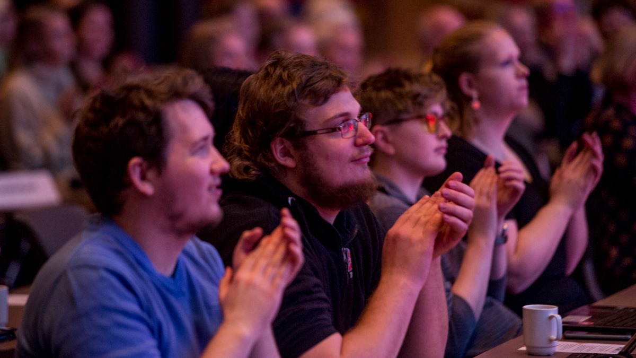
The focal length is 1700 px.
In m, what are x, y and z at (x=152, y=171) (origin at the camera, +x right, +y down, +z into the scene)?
(-0.30, -0.01, 3.10)

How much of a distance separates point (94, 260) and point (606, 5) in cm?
909

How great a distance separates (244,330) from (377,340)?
75 cm

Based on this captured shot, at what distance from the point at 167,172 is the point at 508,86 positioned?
3.46m

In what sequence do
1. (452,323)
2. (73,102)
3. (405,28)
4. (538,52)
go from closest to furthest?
(452,323) → (73,102) → (538,52) → (405,28)

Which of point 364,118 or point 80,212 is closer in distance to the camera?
point 364,118

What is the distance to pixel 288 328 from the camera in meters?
3.61

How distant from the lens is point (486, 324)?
17.1 ft

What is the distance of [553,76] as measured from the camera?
11.9 metres

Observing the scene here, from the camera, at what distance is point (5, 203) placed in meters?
8.81

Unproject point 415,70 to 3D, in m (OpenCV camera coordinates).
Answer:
(0.33, -0.36, 5.70)

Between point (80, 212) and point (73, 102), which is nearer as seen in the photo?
point (80, 212)

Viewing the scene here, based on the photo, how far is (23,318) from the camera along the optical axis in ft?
10.3

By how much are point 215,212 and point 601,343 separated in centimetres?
138

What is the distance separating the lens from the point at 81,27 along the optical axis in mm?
11154

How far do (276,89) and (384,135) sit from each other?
139 cm

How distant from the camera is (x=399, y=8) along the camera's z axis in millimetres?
18864

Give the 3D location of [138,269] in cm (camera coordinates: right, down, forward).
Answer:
(-32, 16, 305)

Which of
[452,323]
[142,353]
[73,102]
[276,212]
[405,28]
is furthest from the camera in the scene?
[405,28]

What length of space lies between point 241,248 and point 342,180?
3.22 feet

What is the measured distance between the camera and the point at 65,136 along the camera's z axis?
1001 cm

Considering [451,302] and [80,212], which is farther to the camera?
[80,212]

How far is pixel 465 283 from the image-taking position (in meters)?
4.98
